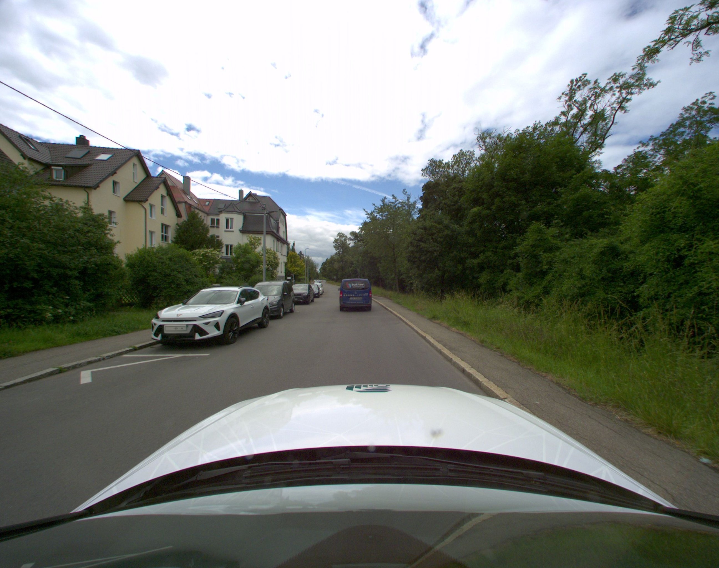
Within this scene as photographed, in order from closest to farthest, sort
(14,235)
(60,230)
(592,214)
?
(14,235), (60,230), (592,214)

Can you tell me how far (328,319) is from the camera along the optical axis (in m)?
10.0

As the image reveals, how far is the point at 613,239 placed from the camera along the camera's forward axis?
7883 mm

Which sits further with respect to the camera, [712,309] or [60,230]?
[60,230]

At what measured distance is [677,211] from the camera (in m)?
4.99

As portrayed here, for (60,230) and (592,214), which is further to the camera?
(592,214)

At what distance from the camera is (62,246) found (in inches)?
324

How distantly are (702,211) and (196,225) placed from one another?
125 feet

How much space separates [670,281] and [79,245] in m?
16.1

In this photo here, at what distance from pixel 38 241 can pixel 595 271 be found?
16070 millimetres

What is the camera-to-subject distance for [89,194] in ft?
33.9

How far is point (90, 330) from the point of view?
19.9 feet

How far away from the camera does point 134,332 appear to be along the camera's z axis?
6.53 meters

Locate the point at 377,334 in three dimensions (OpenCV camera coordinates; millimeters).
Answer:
(367, 1383, 7299)

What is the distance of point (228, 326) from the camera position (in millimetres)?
7151

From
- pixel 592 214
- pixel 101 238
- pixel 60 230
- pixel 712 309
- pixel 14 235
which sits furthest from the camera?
pixel 592 214

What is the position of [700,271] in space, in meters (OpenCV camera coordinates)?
(5.26, -0.17, 4.21)

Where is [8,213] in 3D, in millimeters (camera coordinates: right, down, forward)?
(-9214, -1764, 6969)

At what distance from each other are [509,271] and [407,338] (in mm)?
11836

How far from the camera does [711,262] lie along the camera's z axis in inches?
167

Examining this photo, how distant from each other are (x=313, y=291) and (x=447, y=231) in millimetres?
12258

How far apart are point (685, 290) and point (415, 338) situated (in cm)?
516

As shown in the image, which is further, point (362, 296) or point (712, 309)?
point (362, 296)
